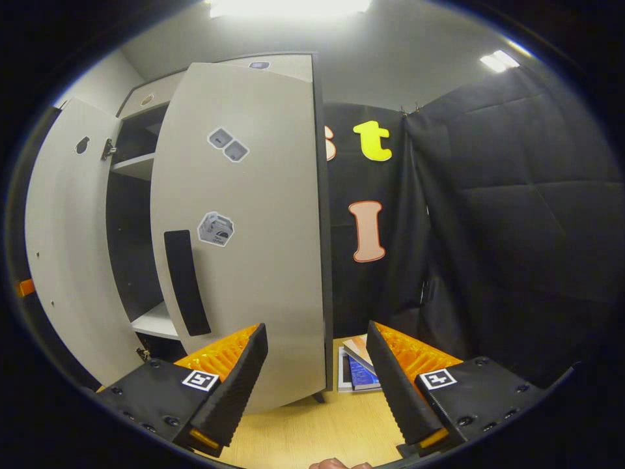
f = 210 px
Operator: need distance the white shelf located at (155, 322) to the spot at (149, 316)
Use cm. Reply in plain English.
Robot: The real-world distance between the white shelf located at (155, 322) and the spot at (149, 316) is approximately 4.8 cm.
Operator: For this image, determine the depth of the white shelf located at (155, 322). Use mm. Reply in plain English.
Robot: Along the camera's viewing axis, the white shelf located at (155, 322) is 356 mm out.
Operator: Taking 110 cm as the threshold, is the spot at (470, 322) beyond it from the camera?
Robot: no
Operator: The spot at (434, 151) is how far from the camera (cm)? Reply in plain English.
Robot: The z-distance from the camera to the spot at (434, 151) is 77.6 cm.
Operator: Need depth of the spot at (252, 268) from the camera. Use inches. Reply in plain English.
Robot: The spot at (252, 268) lies at roughly 11.4 in from the camera.
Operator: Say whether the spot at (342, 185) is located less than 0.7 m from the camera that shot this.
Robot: no
